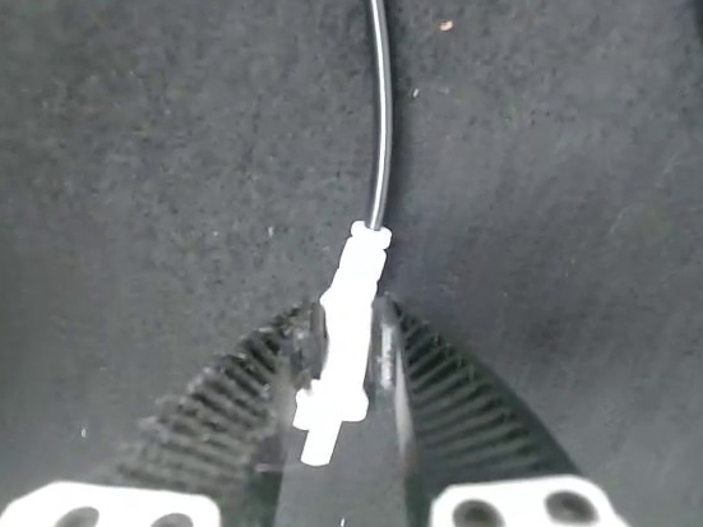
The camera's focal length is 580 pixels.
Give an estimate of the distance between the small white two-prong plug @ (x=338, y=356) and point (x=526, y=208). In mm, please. 50mm
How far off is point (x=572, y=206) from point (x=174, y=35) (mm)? 84mm
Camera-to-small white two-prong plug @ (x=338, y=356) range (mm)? 122mm
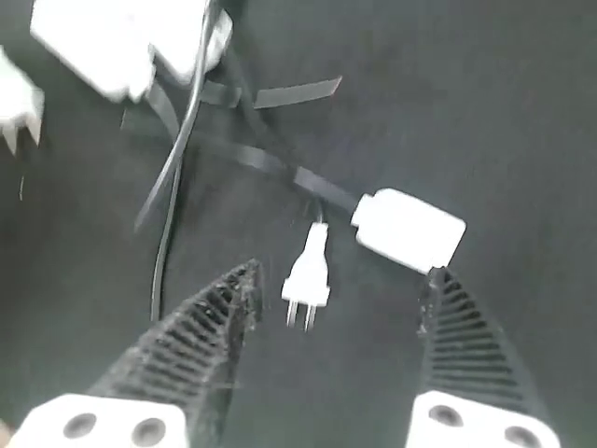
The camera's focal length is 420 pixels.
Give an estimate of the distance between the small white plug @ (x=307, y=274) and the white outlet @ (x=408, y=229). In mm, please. 61mm
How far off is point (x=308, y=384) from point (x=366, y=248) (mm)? 83mm
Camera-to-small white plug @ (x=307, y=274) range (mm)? 235mm
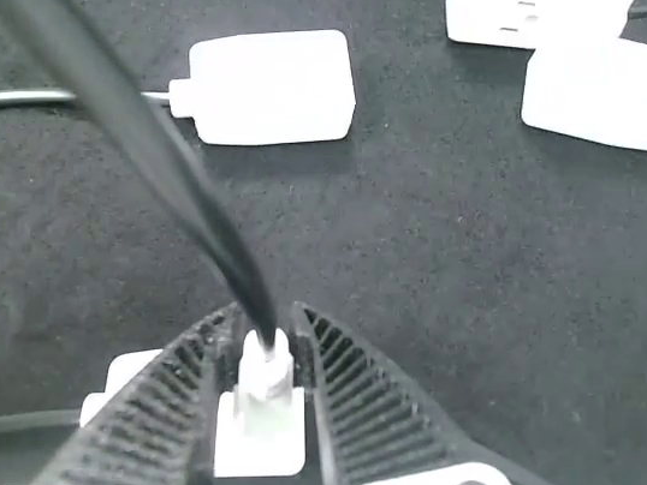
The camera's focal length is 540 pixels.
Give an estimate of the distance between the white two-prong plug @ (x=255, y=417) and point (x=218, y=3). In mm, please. 142mm
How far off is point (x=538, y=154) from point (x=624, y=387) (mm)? 78mm
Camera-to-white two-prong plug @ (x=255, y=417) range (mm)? 119mm
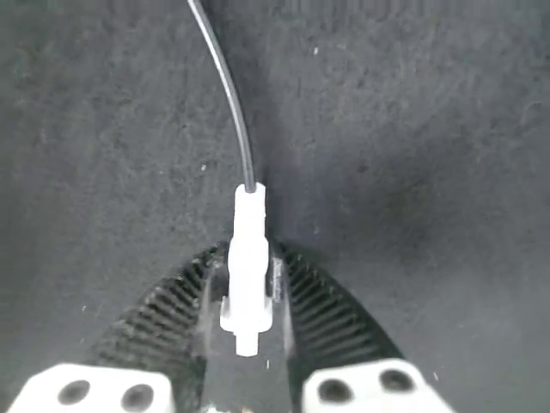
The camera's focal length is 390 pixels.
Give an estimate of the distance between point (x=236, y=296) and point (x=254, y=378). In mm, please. 60mm
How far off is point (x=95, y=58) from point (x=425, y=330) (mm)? 132mm
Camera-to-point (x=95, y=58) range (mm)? 92mm
